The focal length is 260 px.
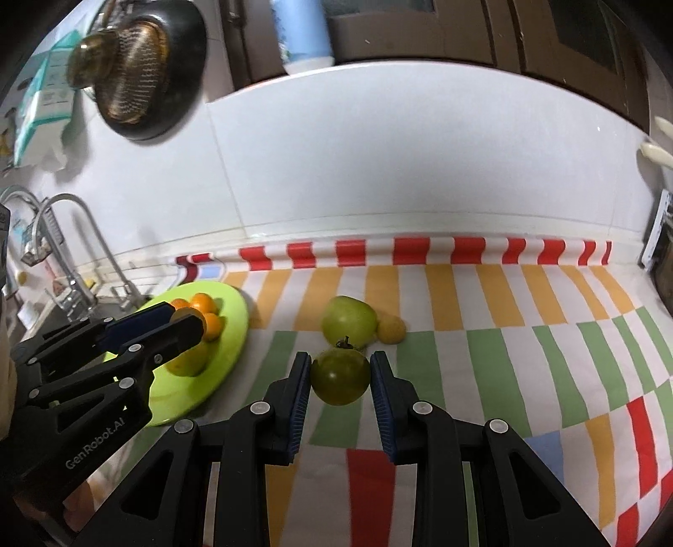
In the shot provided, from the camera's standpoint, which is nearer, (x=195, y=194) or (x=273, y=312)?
(x=273, y=312)

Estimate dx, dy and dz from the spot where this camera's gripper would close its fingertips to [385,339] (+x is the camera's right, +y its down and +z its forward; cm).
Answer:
(3.8, 0.8, 9.5)

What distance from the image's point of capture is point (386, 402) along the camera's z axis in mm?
82

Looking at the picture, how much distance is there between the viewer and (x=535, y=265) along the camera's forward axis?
0.910 feet

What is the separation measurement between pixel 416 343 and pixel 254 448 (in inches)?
7.53

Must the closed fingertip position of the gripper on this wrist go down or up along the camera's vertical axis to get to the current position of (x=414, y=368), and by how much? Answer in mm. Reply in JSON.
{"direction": "down", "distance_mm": 30}

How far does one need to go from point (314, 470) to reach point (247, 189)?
317mm

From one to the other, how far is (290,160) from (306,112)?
0.206 feet

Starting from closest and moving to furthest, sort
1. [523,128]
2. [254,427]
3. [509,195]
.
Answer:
[254,427] < [523,128] < [509,195]

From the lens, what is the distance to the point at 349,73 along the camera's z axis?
199 mm

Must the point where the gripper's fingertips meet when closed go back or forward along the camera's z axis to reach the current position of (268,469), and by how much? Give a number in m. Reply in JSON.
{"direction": "forward", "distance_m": 0.024}

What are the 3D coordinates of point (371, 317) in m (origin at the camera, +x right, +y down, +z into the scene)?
(0.026, 0.023, 0.213)

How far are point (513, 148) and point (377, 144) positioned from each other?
6.44 inches

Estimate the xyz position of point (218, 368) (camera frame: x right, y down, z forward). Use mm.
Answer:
(-112, 73, 213)

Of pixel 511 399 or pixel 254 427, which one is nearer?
pixel 254 427

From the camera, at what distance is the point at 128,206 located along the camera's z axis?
1.092 feet

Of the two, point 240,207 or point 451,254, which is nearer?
point 451,254

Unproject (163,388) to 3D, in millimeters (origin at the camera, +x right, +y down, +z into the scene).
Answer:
(-184, 103, 209)

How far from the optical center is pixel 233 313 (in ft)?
0.89

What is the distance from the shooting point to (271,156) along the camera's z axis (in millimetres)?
272

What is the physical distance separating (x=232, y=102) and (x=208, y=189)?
0.418ft

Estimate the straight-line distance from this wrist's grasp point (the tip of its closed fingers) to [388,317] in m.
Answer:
0.11

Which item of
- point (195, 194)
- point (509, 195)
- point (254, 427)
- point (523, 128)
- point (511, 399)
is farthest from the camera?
point (195, 194)

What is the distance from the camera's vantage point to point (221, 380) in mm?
201

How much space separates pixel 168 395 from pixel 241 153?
0.28m

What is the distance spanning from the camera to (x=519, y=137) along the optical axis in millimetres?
206

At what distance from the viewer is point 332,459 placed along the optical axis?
15.7 cm
